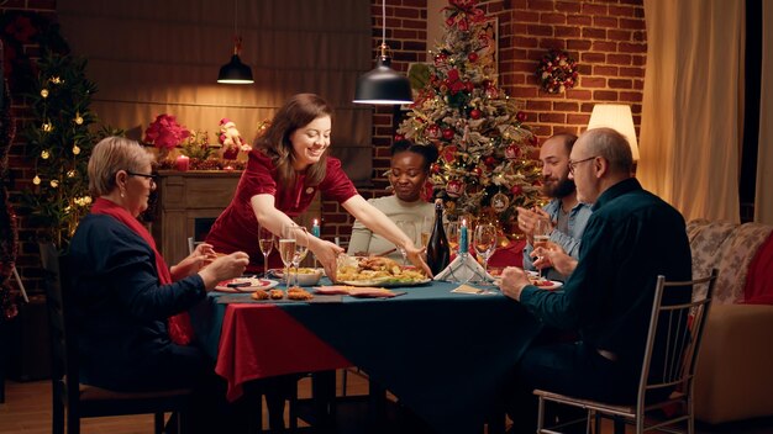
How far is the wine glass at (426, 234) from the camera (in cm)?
535.9
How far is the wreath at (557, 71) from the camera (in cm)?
723.8
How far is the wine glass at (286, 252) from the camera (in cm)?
366.0
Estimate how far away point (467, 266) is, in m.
4.12
